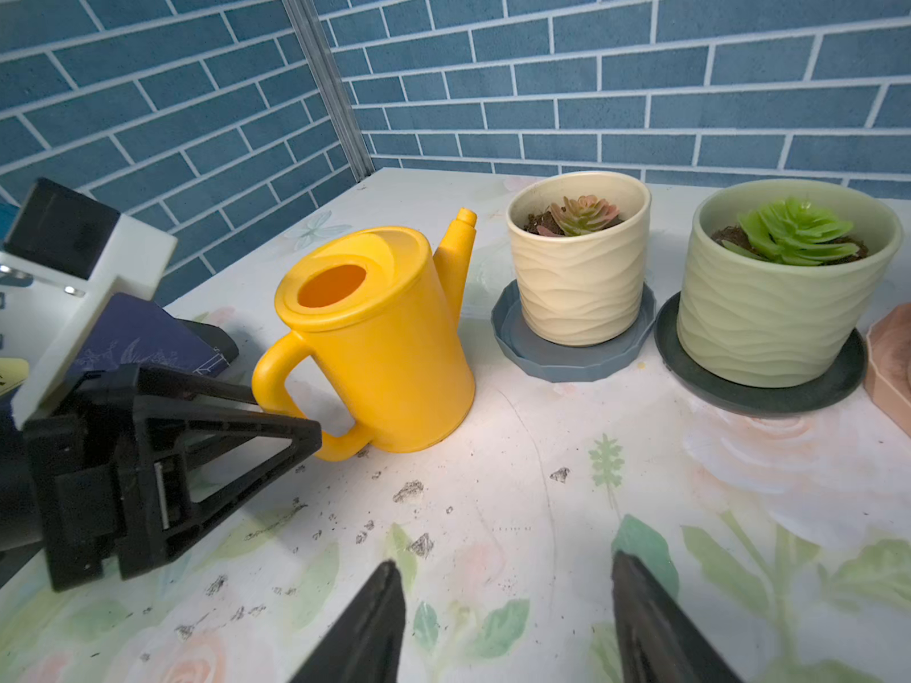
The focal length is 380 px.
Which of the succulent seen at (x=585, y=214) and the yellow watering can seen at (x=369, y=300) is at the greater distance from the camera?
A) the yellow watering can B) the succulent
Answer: B) the succulent
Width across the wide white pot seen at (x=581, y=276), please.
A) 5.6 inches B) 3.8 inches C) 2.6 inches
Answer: B) 3.8 inches
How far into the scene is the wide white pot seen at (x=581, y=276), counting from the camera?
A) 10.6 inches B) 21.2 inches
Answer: A) 10.6 inches
